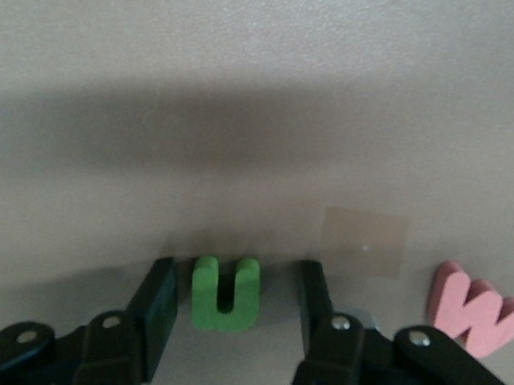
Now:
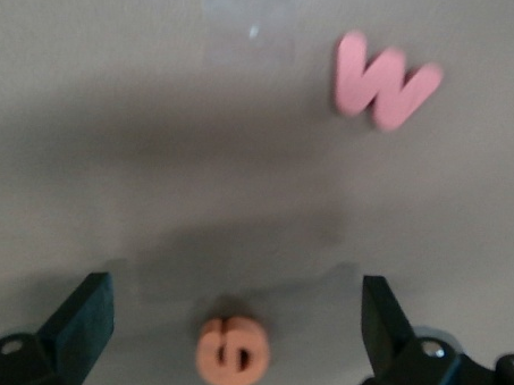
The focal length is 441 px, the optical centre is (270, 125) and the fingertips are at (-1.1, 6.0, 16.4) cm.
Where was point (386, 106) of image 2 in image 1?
[478, 337]
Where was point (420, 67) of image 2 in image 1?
out of view
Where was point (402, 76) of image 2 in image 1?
[497, 314]
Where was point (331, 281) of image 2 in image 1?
out of view
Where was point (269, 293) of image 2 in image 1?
out of view
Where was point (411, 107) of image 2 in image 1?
[501, 341]
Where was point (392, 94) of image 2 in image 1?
[485, 329]
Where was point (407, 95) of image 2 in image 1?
[500, 331]
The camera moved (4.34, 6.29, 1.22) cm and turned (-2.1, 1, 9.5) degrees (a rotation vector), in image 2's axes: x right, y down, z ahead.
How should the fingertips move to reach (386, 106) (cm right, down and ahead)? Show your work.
Match in image 1: (478, 337)
Lens distortion: small
Corrected for the turn = (478, 337) rotated by (2.1, -1, -9.5) degrees = (496, 280)
Parallax in y = 280 - 106 = 174 px
Pixels from centre = 280 - 125 = 155 px
Depth = (focal length · move down - pixels from centre · move ahead) / parallax = (441 · 6.29 - 155 · 1.22) / 174 = (2773.89 - 189.1) / 174 = 2584.79 / 174 = 14.9 cm
Right of the camera = (x - centre x) · depth / focal length = (386 - 270) · 14.9 / 441 = 3.9 cm
Down from the camera = (y - centre y) · depth / focal length = (106 - 125) · 14.9 / 441 = -0.6 cm
Offset = (right, down, depth) - fingertips = (3.9, -0.6, 14.9) - (-1.1, 6.0, 16.4) = (5.0, -6.6, -1.5) cm
Between the fingers? no
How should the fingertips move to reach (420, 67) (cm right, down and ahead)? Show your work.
Match in image 1: out of view, so can't triangulate
Depth ≈ 15.2 cm
Right of the camera = (x - centre x) · depth / focal length = (420 - 270) · 15.2 / 441 = 5.2 cm
Down from the camera = (y - centre y) · depth / focal length = (67 - 125) · 15.2 / 441 = -2.0 cm
Offset = (right, down, depth) - fingertips = (5.2, -2.0, 15.2) - (-1.1, 6.0, 16.4) = (6.3, -8.0, -1.2) cm
Between the fingers? no
